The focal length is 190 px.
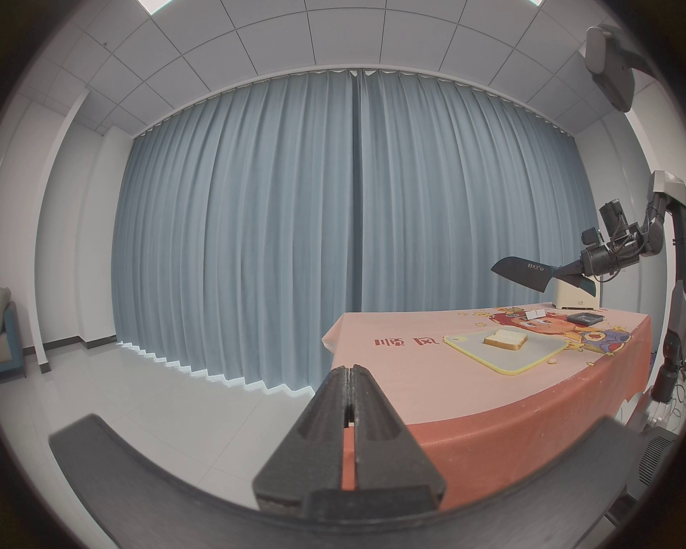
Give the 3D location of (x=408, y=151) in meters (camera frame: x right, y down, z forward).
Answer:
(0.481, -0.900, 1.166)

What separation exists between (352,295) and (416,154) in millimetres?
1095

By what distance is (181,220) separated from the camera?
4.039ft

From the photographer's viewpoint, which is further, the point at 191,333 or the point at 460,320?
the point at 191,333

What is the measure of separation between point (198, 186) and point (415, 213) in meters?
1.739

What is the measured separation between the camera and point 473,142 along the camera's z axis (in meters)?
1.116

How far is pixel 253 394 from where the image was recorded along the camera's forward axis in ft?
3.751

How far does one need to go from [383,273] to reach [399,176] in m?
0.685

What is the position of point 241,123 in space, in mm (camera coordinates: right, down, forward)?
(-882, -1323, 1218)

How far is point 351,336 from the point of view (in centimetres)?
44.1

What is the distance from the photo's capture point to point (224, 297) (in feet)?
4.037

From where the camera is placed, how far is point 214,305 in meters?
1.233

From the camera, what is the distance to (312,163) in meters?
1.197

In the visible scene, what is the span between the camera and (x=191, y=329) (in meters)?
1.237

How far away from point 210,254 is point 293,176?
84.7 cm

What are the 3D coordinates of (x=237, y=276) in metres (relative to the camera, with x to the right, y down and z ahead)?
(-0.754, 0.015, 1.226)

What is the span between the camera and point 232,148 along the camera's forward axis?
3.943ft

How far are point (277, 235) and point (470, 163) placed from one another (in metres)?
1.555

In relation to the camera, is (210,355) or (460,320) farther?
(210,355)

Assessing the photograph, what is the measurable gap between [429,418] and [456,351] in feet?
0.695
